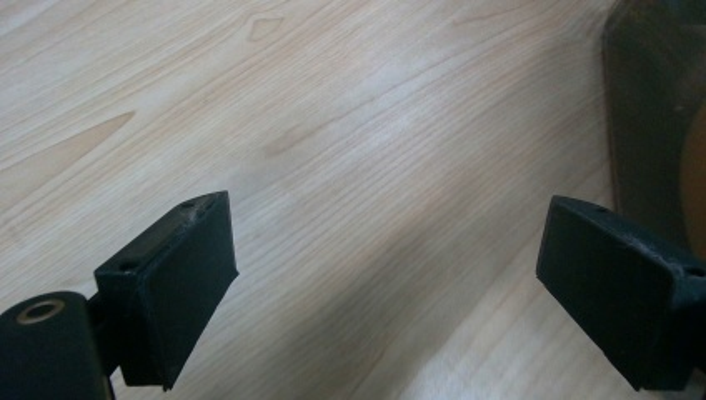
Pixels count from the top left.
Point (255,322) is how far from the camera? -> 13.6 centimetres
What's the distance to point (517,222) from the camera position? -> 15.3 centimetres
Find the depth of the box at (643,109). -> 17.5 centimetres
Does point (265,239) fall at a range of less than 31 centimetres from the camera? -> yes
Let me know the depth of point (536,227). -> 15.3 centimetres
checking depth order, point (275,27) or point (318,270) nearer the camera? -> point (318,270)
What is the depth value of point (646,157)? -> 16.6 centimetres
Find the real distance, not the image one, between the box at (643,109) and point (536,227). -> 8.8 centimetres
